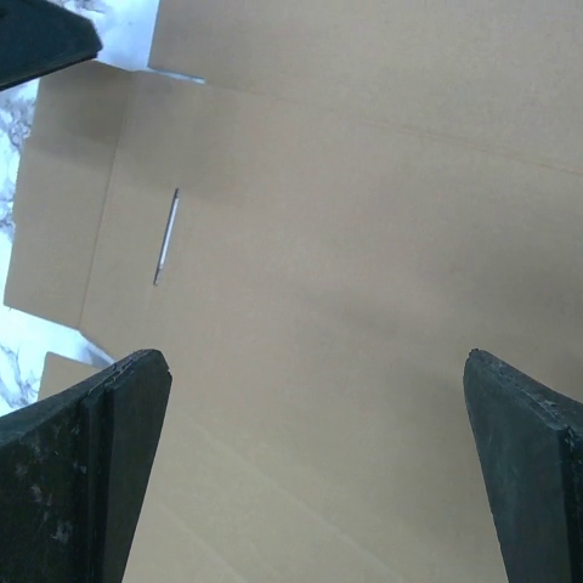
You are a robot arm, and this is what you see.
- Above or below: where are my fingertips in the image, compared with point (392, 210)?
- Below.
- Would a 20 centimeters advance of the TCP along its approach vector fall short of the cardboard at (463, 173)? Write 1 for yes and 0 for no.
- 0
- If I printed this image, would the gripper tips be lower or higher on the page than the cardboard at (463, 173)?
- Lower.
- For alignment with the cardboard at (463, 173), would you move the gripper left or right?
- Right.
